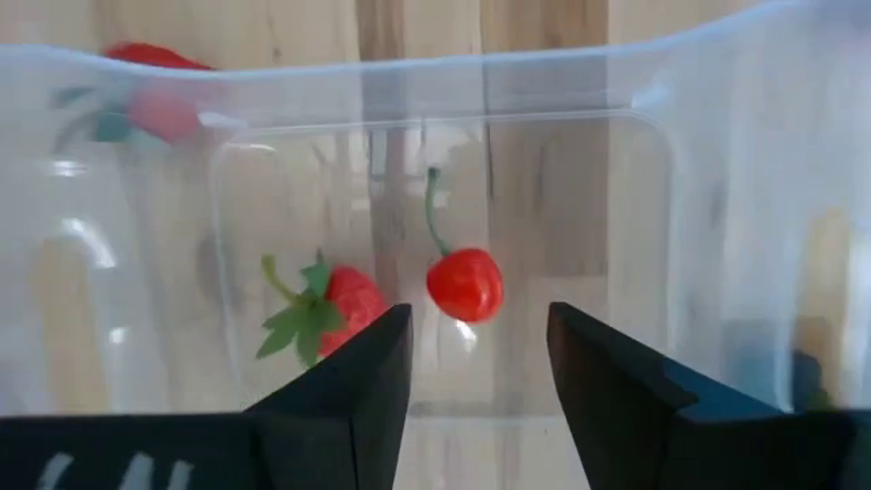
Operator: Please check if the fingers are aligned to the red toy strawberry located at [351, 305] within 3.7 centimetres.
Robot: No.
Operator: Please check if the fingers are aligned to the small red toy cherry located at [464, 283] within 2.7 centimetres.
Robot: Yes.
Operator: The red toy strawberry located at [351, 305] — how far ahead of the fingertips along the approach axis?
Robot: Roughly 5.2 centimetres ahead of the tips.
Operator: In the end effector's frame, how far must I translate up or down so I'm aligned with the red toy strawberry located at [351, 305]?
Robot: The gripper should go 2.4 centimetres down.
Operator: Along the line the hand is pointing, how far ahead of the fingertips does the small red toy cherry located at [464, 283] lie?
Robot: 4.7 centimetres or so.
